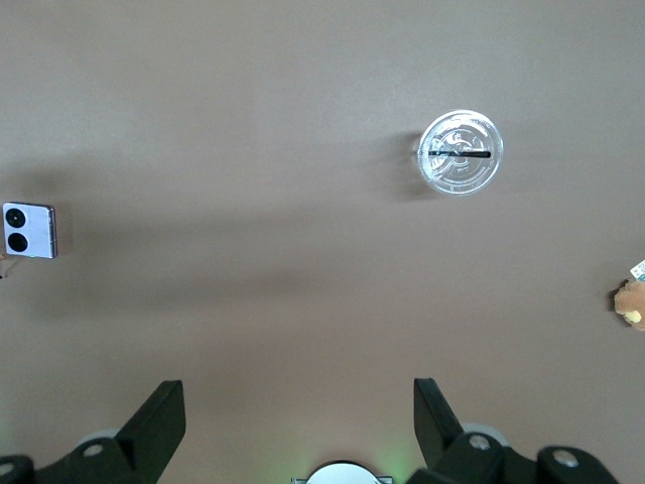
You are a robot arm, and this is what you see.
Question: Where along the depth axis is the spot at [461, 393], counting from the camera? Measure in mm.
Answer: 670

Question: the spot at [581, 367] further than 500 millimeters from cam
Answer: Yes

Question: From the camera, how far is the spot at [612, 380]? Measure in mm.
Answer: 655

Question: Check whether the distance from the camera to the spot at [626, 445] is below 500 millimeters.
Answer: No

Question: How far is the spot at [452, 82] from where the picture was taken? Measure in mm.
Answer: 561

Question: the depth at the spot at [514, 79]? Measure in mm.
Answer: 556

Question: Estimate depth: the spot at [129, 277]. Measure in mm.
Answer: 646

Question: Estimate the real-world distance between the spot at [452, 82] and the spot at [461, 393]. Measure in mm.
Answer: 507

